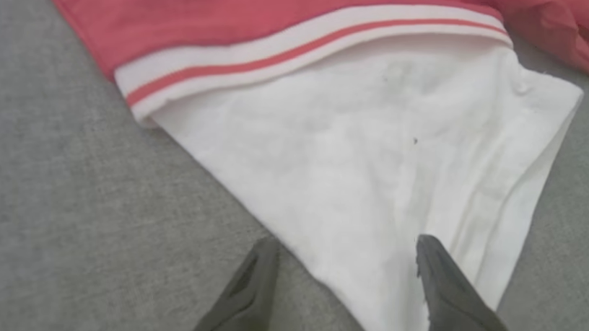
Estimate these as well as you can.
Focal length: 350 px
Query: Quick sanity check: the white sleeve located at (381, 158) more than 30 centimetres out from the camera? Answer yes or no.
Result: no
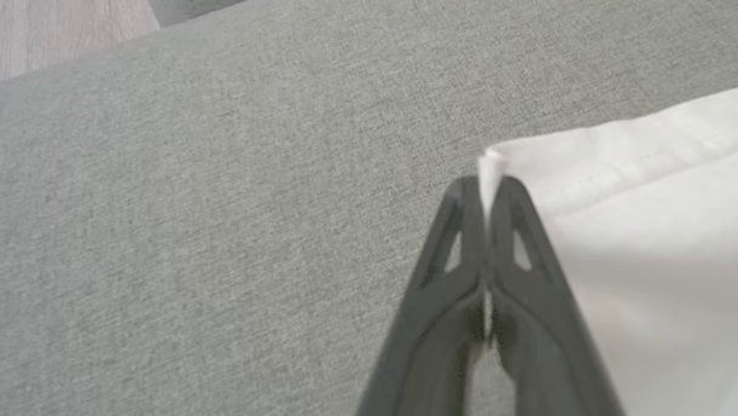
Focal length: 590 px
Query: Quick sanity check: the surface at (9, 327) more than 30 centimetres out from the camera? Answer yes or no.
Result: no
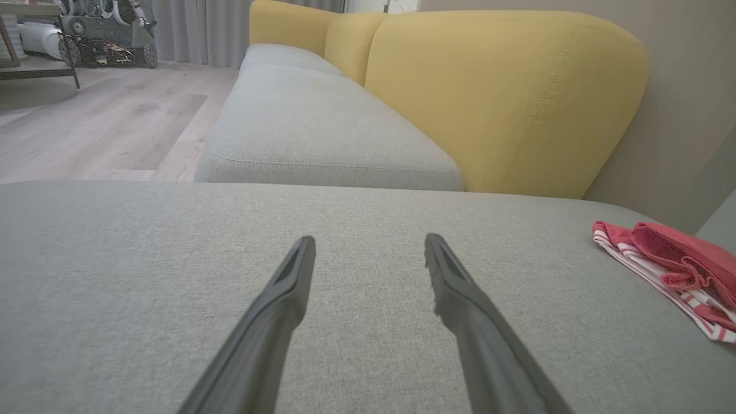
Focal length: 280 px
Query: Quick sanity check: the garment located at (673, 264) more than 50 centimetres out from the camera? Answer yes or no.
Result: no
